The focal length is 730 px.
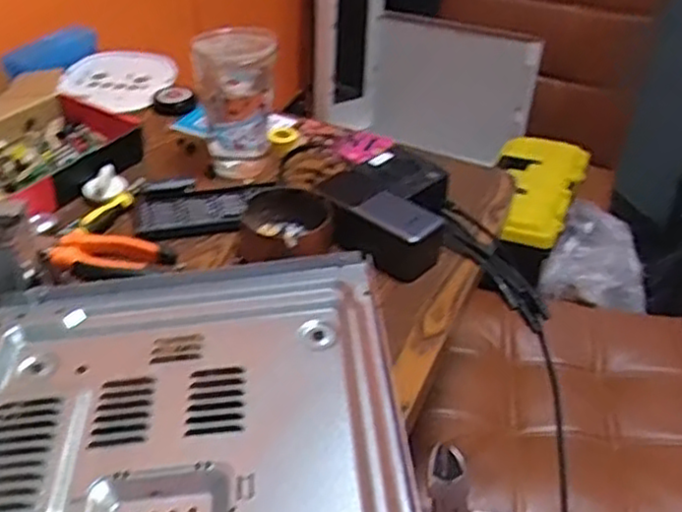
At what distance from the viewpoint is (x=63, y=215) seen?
0.75 m

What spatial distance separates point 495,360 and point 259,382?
0.59 m

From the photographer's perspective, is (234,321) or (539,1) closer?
(234,321)

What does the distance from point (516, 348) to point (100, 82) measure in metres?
0.68

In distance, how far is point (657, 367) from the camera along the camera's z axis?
3.343 ft

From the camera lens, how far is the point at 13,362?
0.52 metres

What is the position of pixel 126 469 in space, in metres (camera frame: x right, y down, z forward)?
(-0.129, 0.128, 0.438)

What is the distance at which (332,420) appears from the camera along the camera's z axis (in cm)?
46.1

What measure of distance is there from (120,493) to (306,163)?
47.6 cm

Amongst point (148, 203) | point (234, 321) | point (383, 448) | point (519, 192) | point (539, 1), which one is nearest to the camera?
point (383, 448)

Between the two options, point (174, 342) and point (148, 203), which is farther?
point (148, 203)

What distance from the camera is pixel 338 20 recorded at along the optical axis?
5.466 ft

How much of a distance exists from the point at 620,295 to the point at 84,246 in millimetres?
812

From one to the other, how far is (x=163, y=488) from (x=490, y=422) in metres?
0.57

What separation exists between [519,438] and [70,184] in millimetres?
606

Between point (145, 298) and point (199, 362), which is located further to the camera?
point (145, 298)

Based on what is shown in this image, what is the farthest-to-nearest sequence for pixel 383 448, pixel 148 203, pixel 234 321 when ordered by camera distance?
pixel 148 203 → pixel 234 321 → pixel 383 448

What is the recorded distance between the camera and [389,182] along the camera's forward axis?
0.75 m

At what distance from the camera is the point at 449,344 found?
3.330 ft

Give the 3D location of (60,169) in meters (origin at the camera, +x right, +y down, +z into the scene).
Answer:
(-0.283, -0.087, 0.735)

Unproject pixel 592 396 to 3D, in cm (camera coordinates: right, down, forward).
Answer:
(34.0, 18.9, 98.3)

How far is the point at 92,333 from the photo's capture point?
1.755 ft

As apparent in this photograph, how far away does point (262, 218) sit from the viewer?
74.3 centimetres
